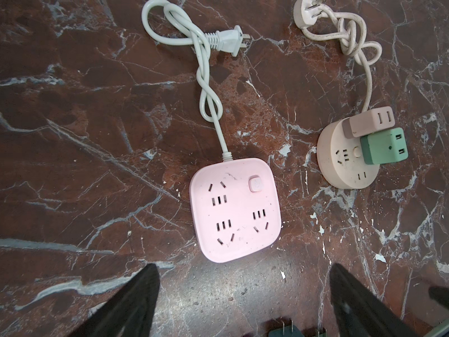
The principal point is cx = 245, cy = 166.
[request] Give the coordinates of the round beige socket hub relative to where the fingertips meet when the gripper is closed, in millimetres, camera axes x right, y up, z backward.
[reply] (144, 45, -174)
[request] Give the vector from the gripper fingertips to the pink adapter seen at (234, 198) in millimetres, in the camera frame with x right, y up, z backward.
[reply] (-11, 20, -113)
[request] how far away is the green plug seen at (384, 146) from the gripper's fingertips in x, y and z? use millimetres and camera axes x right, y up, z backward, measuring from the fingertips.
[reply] (185, 77, -157)
